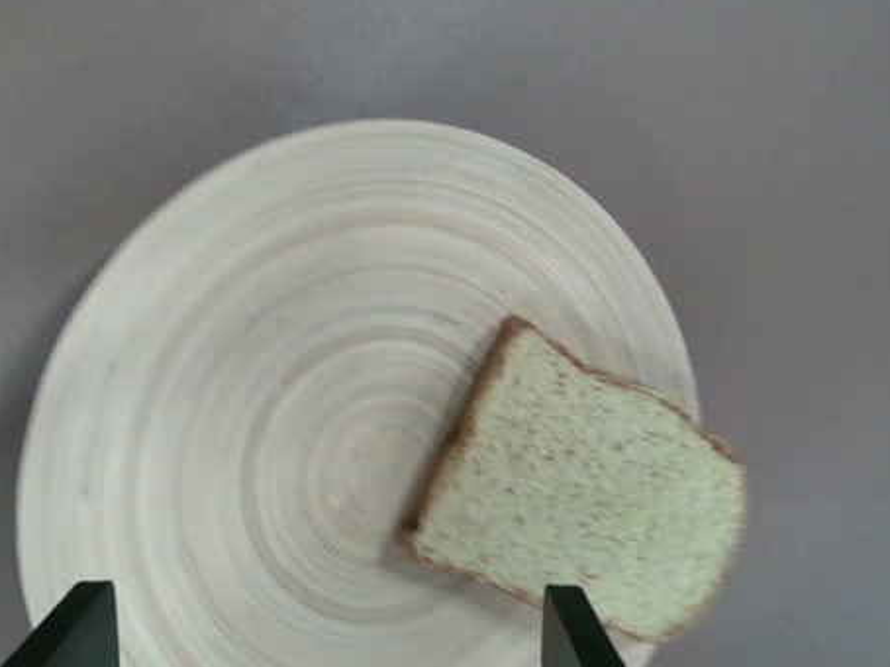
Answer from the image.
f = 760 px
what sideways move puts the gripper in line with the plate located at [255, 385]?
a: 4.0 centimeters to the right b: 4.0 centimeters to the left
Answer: b: 4.0 centimeters to the left
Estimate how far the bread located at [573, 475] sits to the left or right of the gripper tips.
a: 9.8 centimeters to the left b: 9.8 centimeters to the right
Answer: b: 9.8 centimeters to the right
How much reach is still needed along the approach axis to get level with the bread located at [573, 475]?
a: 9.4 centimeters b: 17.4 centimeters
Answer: b: 17.4 centimeters
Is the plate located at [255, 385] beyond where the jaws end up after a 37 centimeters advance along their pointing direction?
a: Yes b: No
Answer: b: No
